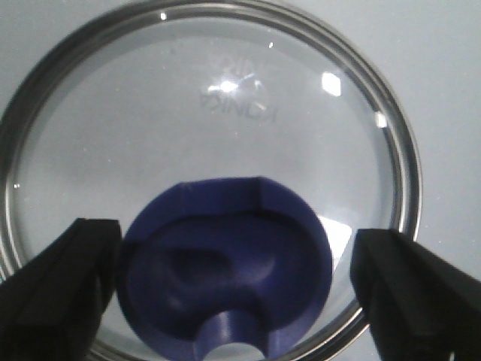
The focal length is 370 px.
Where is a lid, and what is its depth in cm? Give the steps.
Pixel: (164, 94)
Edge pixels: (12, 100), (416, 223)
Size in the image = sqrt((416 - 12)^2 + (223 - 100)^2) = 422 px
Actual size: about 17.5 cm
Distance from the camera = focal length * actual size / size in the image = 370 * 17.5 / 422 = 15.3 cm
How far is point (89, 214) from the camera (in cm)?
15.6
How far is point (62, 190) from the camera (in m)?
0.153
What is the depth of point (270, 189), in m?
0.103
